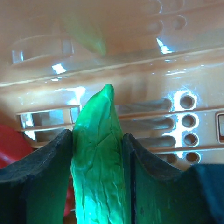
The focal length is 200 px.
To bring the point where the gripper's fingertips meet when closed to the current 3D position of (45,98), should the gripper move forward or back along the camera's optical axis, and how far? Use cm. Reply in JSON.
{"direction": "forward", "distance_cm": 3.1}

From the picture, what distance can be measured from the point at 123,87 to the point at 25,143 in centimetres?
10.2

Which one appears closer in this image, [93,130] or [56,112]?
[93,130]

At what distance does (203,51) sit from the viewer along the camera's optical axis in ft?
0.52

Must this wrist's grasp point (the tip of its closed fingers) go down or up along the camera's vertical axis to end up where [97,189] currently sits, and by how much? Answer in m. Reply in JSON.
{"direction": "down", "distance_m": 0.032}

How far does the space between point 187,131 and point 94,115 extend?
0.269 ft

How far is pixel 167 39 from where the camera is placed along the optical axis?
0.539ft

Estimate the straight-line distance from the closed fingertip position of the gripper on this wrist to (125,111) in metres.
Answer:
0.04

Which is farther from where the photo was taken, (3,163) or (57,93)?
(57,93)

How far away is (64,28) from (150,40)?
0.08 m

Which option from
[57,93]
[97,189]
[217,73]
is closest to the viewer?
[97,189]

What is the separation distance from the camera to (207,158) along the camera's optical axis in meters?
0.17

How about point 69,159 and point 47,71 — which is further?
point 47,71

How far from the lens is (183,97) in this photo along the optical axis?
0.16 meters

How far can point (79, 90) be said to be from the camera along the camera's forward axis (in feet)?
0.57

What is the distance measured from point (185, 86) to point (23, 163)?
0.429 ft

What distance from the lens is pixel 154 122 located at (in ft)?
0.56

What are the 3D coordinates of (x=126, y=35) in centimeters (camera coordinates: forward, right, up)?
(17.1, 1.2, 6.5)

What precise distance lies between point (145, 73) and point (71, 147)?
0.284 feet

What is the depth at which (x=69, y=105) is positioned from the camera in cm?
17.8

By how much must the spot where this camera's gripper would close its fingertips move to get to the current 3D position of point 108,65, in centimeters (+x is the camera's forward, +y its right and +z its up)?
(2.5, 0.8, 5.8)

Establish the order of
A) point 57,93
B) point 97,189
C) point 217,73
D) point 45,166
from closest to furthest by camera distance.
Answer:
1. point 45,166
2. point 97,189
3. point 217,73
4. point 57,93

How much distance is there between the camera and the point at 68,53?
0.19 metres

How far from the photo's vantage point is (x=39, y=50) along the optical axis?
0.20 metres

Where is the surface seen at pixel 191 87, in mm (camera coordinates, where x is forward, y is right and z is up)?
(161, 63, 19)

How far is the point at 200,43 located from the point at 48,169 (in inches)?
5.76

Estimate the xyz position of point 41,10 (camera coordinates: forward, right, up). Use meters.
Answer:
(0.191, -0.069, 0.099)
